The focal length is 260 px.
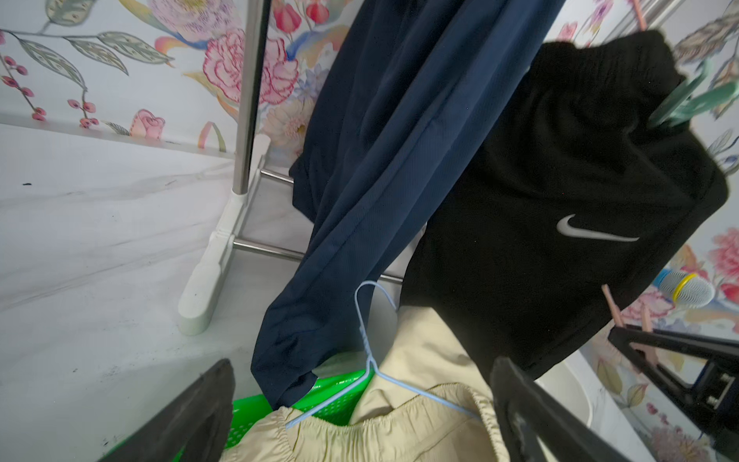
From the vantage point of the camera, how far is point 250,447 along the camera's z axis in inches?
7.20

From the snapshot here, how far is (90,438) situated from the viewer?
0.238m

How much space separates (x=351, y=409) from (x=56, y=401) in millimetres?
279

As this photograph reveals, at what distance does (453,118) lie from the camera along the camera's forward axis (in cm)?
16.0

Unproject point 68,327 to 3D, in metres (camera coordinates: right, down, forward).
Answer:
(-0.320, 0.096, 0.273)

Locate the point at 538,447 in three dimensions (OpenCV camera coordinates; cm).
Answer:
(5.1, 6.1, 8.2)

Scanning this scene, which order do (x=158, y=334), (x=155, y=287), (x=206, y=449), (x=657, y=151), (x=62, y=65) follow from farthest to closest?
(x=62, y=65), (x=155, y=287), (x=158, y=334), (x=657, y=151), (x=206, y=449)

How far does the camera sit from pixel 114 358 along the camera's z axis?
27.6 centimetres

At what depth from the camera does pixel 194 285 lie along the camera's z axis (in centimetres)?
30.9

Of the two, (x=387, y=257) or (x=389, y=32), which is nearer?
(x=387, y=257)

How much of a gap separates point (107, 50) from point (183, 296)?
0.383 m

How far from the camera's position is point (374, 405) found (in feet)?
0.929

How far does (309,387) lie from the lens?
9.58 inches

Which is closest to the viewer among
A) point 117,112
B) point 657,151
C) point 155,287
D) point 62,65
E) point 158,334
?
point 657,151

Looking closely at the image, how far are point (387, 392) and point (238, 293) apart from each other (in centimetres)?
23.6

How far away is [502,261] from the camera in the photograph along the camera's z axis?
1.124ft

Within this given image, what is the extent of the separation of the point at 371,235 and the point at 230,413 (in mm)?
139

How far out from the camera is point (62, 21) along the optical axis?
1.136 ft

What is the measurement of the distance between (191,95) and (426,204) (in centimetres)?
49.0

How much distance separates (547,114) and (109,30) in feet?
1.972

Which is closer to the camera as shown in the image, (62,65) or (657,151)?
(657,151)

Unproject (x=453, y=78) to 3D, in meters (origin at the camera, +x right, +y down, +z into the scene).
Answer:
(0.049, -0.085, 0.154)
